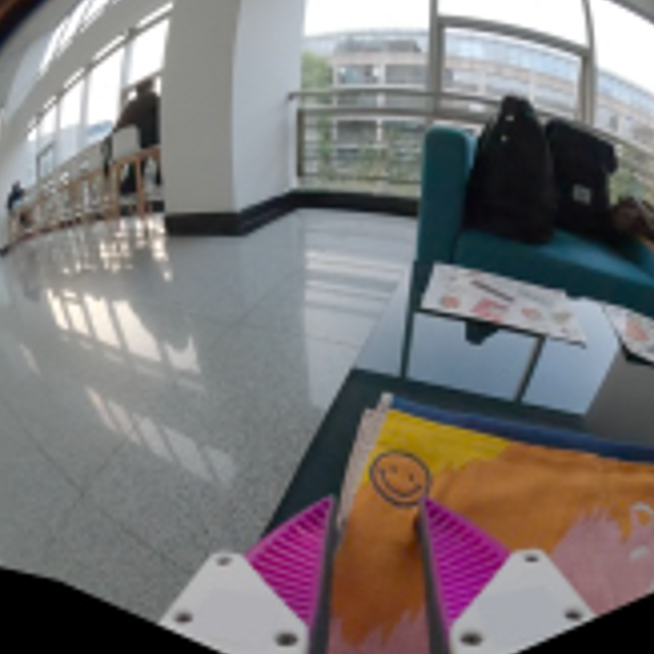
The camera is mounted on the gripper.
Between the spot at x=254, y=387 and the spot at x=515, y=106, the one that comes first in depth is the spot at x=515, y=106.
Looking through the camera, the spot at x=395, y=142 is about 99.4 inches away.
The distance between the lens and the spot at x=475, y=455 is 8.2 inches.
A string stretched from the spot at x=483, y=226 to the spot at x=254, y=387 would measure 30.5 inches.
